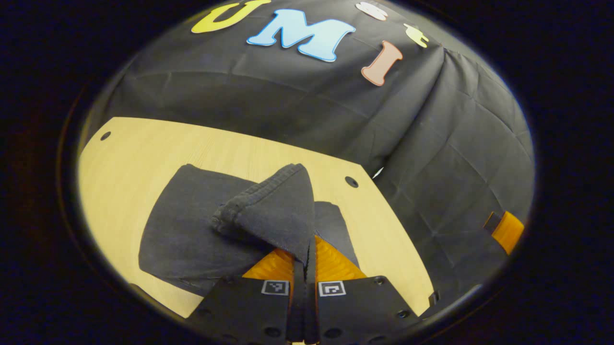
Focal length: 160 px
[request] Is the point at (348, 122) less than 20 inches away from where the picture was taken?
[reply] No
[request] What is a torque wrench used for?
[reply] A torque wrench is used to tighten bolts or nuts to a set amount of turning force.
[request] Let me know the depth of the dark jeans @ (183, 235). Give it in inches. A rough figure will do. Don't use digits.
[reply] Six inches
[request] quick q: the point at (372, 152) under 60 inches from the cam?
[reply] Yes
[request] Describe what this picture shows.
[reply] A gripper with orange fingers is at a folded dark piece of clothing on a pale wooden table, with colourful letters on a black cloth backdrop behind it.
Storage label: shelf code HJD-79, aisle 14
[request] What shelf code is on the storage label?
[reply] The shelf code is HJD-79.
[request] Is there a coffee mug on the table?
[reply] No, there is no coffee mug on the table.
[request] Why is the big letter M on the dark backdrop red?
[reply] The letter M is actually blue, not red.
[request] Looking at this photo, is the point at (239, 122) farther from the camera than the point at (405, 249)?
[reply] Yes
